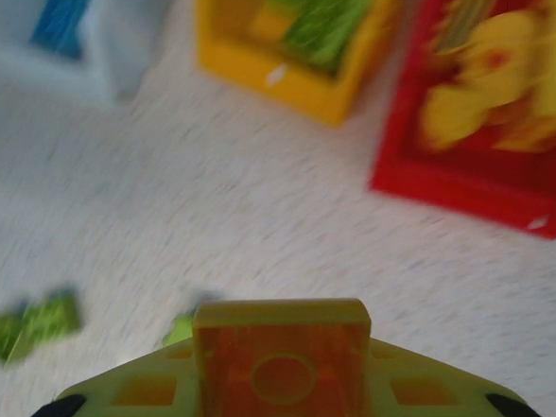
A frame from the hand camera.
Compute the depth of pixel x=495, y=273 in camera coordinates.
0.253 m

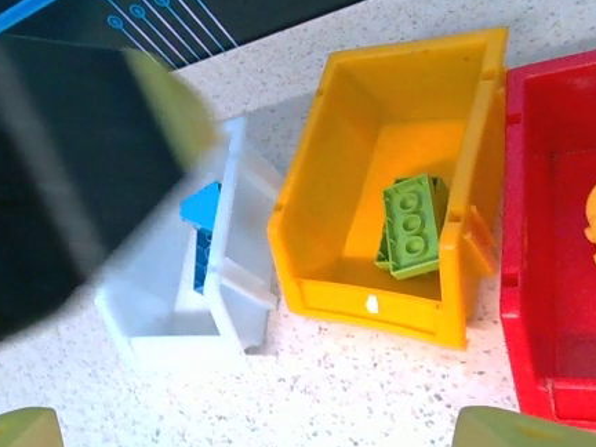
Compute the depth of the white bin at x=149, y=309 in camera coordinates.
0.438 m

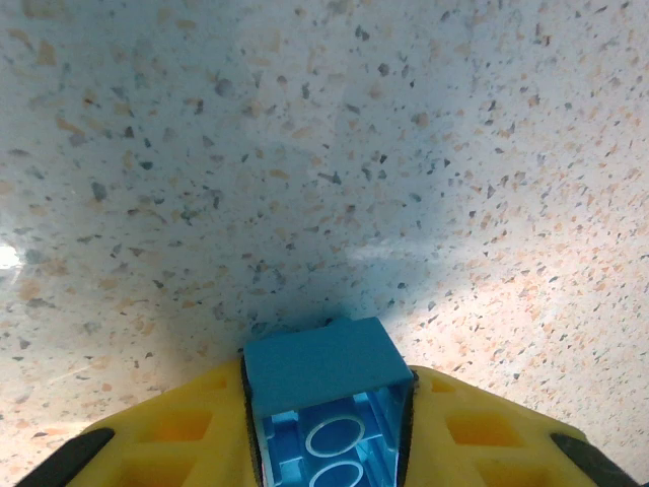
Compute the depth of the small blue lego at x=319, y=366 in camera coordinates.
0.082 m

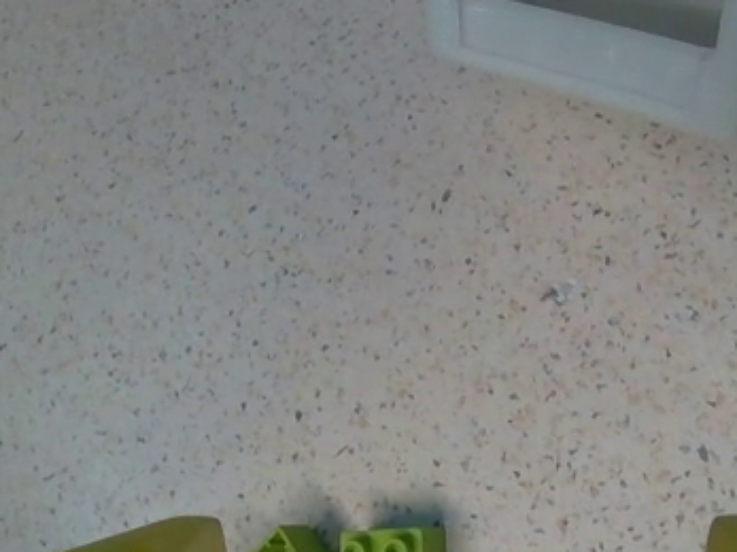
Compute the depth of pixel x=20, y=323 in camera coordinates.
0.433 m

